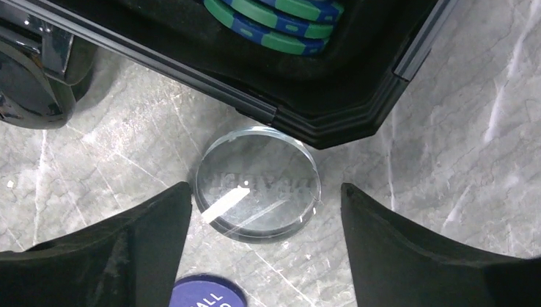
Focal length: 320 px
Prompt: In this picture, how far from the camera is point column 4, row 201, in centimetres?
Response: It's 16.1 cm away.

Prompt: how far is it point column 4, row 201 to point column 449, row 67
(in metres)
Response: Approximately 0.217 m.

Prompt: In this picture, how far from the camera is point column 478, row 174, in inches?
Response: About 5.8 in.

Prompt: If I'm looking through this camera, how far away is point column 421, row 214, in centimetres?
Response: The camera is 15.6 cm from point column 421, row 214.

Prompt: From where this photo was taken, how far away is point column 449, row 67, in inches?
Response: It's roughly 5.0 in from the lens.

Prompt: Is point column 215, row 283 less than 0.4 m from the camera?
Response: yes

